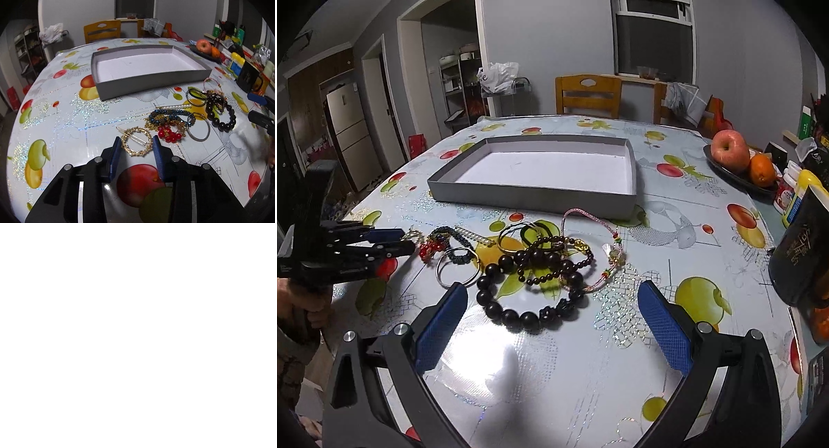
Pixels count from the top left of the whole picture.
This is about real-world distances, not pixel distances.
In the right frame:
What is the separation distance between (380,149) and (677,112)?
3.687 m

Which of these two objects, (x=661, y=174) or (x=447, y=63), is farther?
(x=447, y=63)

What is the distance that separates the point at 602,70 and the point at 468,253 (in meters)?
1.360

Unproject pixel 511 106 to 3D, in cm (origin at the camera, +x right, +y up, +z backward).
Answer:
(-29.3, 90.0, -140.8)

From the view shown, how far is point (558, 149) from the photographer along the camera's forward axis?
389 millimetres

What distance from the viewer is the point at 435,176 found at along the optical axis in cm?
30.0

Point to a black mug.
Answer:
(801, 255)

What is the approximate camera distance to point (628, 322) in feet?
0.476

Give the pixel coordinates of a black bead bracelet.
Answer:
(515, 317)

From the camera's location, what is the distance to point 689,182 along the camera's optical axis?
11.66 inches

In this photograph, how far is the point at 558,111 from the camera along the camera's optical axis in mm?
1213

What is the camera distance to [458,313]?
3.85 inches

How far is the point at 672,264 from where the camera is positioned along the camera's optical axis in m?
0.182

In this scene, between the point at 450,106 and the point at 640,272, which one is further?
the point at 450,106

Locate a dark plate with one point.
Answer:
(733, 173)

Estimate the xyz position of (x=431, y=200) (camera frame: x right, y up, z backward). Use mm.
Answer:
(-195, 41, -306)

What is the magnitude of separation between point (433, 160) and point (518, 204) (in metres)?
0.351

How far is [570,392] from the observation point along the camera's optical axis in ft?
0.359

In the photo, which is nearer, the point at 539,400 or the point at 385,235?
the point at 539,400

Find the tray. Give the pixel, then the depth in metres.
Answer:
(532, 196), 0.244 metres

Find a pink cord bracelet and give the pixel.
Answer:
(587, 220)

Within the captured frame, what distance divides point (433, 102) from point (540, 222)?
2.662 metres
